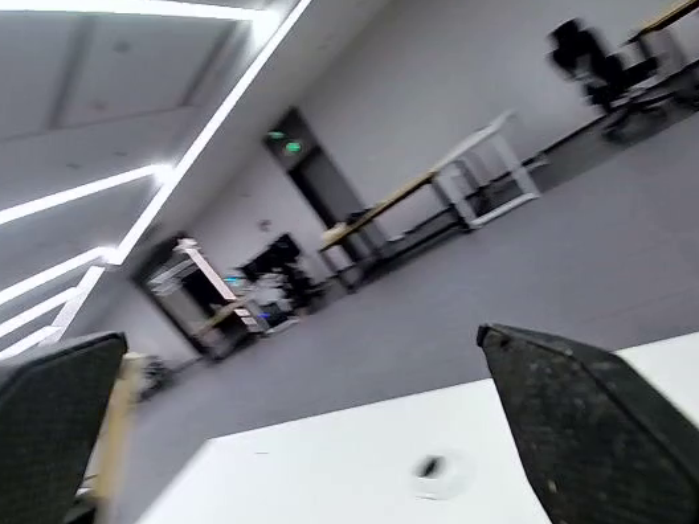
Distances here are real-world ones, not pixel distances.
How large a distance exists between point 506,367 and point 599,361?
0.074 ft

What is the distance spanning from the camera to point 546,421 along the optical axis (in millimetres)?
74

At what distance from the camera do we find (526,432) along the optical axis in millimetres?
79

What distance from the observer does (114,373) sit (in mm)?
82

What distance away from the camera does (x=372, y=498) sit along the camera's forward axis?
388 millimetres

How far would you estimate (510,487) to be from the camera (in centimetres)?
31.2

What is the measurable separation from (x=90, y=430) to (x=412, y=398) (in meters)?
0.471

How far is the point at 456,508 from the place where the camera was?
32.1cm

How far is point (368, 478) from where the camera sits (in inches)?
16.43

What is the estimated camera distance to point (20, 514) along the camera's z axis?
5.3 centimetres

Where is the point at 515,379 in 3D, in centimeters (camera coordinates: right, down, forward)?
(3.4, 2.4, 8.4)

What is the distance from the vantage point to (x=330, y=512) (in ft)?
1.339

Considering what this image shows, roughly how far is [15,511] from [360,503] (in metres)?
0.404

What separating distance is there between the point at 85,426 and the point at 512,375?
3.38 inches

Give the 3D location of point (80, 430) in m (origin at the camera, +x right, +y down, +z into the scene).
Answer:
(-0.051, 0.032, 0.070)

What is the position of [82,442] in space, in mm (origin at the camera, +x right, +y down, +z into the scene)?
(-50, 34, 70)

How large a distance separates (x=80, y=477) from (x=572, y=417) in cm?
8.8

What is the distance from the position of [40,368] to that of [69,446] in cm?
1.6
